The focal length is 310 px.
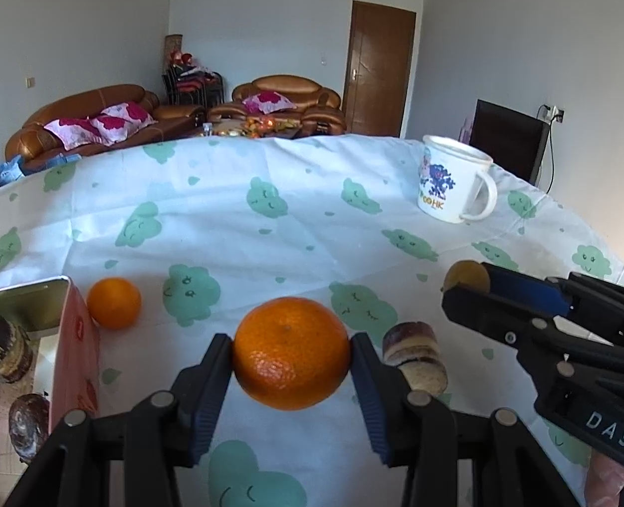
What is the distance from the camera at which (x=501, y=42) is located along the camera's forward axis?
1.520 m

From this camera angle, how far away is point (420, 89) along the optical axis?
137.00 inches

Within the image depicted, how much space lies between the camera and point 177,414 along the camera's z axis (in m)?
0.068

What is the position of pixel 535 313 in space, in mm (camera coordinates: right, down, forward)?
(90, 23, 97)

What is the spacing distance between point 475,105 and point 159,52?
397.1 centimetres

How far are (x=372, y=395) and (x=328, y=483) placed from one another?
7.5 cm

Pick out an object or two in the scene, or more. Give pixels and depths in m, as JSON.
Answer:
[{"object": "open pink tin", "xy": [72, 356], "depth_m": 0.113}, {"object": "counter", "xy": [249, 232], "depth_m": 0.293}, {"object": "smaller orange", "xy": [113, 302], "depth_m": 0.164}]

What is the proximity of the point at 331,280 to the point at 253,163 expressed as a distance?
0.634ft

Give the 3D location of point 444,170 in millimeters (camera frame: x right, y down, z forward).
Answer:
(164, -102, 341)

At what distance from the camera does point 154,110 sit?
2.842 metres

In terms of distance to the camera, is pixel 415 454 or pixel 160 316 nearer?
pixel 415 454

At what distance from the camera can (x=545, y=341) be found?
3.23 inches

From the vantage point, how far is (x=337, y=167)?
0.396m

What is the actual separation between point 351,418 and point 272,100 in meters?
3.549

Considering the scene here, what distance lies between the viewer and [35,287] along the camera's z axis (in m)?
0.134

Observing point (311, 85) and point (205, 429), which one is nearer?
point (205, 429)

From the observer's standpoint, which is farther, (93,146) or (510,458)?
(93,146)

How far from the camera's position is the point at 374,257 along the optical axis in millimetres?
279
